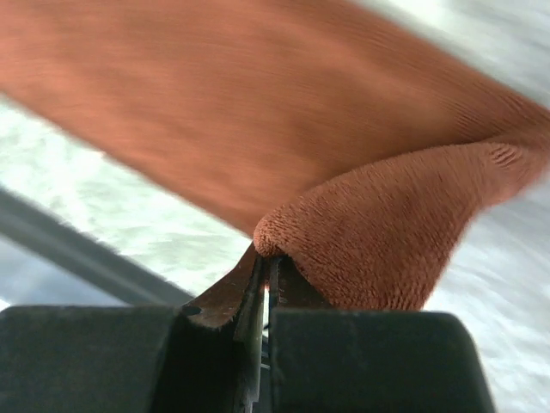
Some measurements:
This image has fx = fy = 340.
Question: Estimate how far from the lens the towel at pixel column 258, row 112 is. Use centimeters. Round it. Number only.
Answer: 16

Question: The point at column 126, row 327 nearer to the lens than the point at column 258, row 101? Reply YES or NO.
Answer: YES.

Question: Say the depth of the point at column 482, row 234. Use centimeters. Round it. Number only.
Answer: 17

